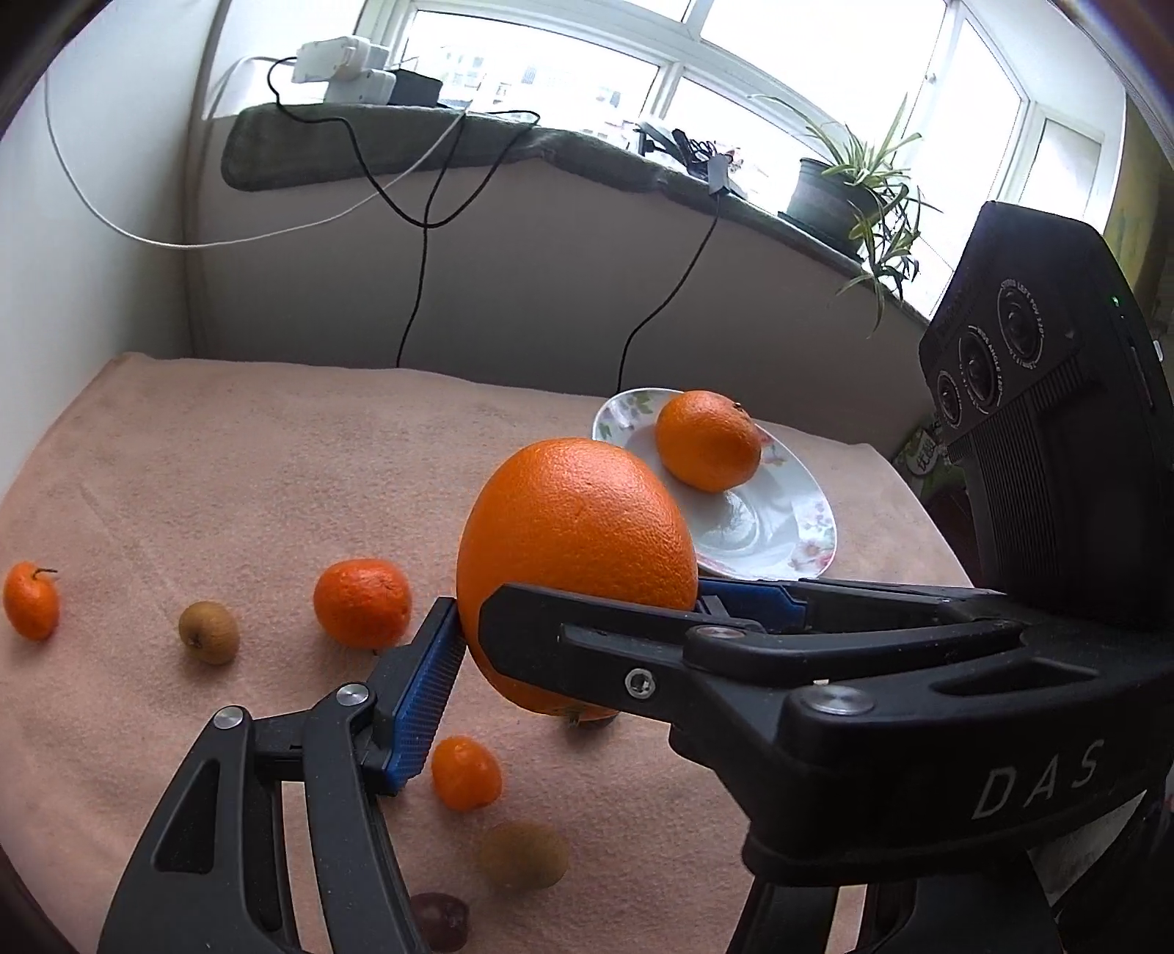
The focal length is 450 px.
Which side edge of the image is the potted plant not close to, left or right? -> left
To find the potted plant in a copy of this photo flipped top-to-bottom, should you look on the right or left? -> right
